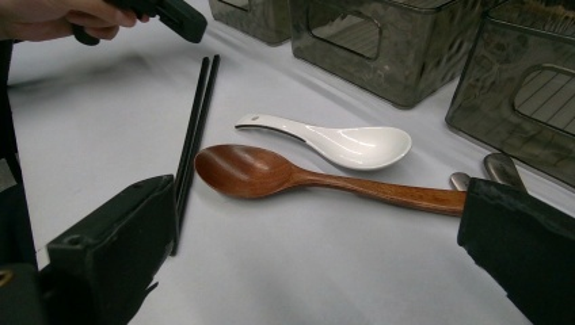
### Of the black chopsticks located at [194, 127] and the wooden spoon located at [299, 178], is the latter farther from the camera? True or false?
false

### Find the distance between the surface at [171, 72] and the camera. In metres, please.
0.323

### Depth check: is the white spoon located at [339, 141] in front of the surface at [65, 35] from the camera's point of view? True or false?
true

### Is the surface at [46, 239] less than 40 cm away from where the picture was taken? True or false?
true

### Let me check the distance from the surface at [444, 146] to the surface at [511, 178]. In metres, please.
0.044

